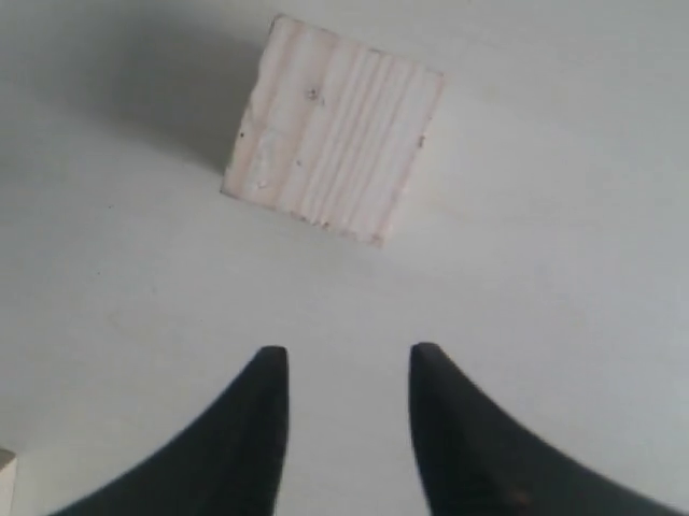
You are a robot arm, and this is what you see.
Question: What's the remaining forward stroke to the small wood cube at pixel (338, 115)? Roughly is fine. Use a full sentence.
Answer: In the gripper's forward direction, the gap from the tips to the small wood cube at pixel (338, 115) measures 4 cm.

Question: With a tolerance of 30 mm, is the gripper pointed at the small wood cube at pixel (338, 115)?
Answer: nope

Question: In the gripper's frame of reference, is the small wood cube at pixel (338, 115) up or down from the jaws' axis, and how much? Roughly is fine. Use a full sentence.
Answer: In the gripper's own frame, the vertical correction needed to align with the small wood cube at pixel (338, 115) is 5 cm up.

